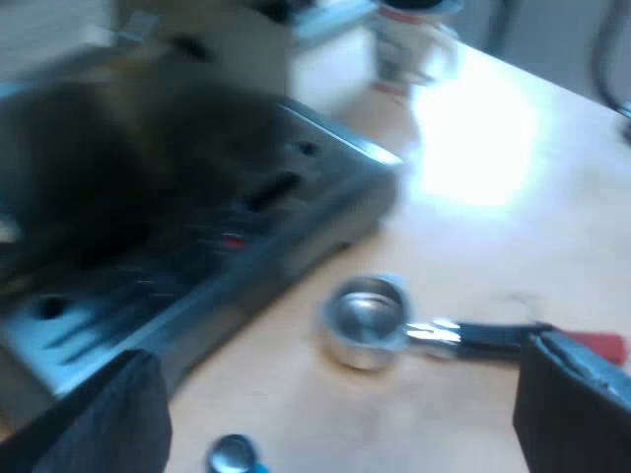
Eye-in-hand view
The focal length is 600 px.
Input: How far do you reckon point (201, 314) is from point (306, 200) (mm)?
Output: Measured point to point, point (201, 314) and point (306, 200) are 120 mm apart.
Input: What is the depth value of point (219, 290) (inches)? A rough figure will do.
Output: From the viewpoint of this photo, point (219, 290) is 15 in away.
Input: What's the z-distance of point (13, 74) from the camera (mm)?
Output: Point (13, 74) appears at a camera distance of 209 mm.
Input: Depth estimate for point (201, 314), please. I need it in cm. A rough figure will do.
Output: The distance from the camera to point (201, 314) is 36 cm.
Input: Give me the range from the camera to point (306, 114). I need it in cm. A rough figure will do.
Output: The camera sees point (306, 114) at a depth of 51 cm.
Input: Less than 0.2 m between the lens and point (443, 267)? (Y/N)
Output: N
